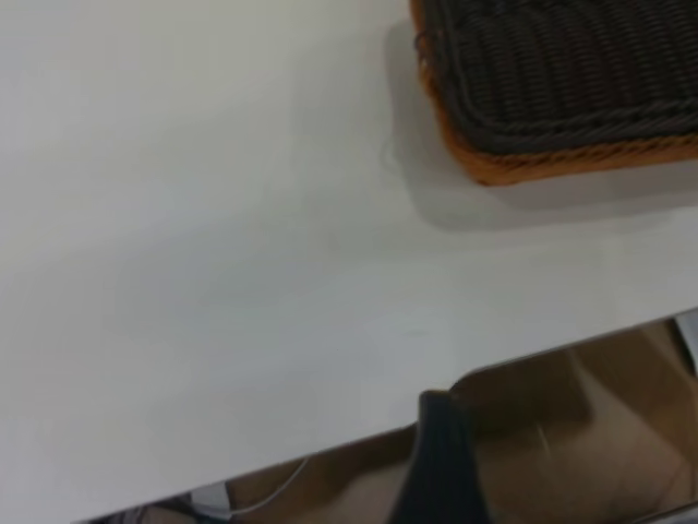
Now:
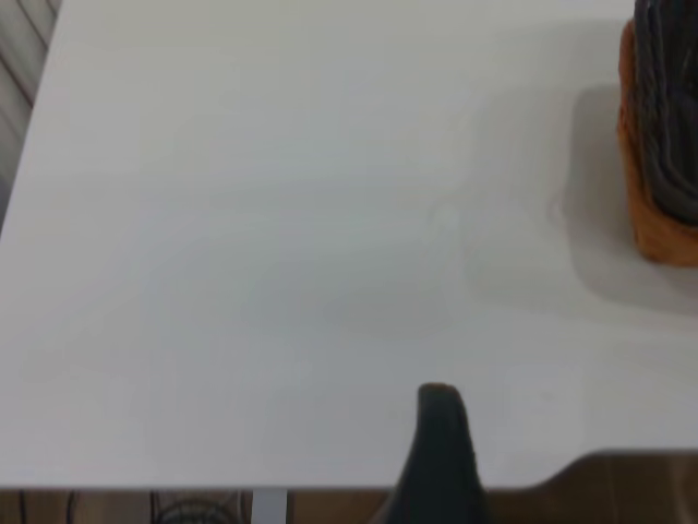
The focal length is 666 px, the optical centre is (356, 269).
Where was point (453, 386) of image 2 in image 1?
[330, 353]
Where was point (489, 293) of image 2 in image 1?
[343, 253]
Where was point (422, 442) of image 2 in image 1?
on the gripper
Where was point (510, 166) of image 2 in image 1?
[336, 122]
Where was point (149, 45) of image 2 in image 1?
out of view
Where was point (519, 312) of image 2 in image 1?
[375, 265]
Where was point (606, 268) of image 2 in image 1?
[444, 201]
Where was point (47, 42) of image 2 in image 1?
out of view
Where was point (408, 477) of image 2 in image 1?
on the gripper
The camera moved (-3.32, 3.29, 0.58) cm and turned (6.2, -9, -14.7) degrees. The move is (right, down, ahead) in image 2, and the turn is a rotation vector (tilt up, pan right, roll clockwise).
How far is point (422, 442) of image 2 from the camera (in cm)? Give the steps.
In image 1: it moves with the camera, so can't triangulate
Depth: about 10.4 cm
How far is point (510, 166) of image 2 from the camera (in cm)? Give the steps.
In image 1: (336, 122)
Lens distortion: small
With the camera's turn undone = (336, 122) rotated by (-6.2, 9, 14.7) degrees = (468, 207)
Parallax in x = 468 - 510 = -42 px
Pixels from centre = 468 - 356 = 112 px
Depth = (focal length * move right - pixels from centre * move ahead) / parallax = (666 * (-3.32) - 112 * 0.58) / (-42) = (-2211.12 - 64.96) / (-42) = -2276.08 / (-42) = 54.2 cm
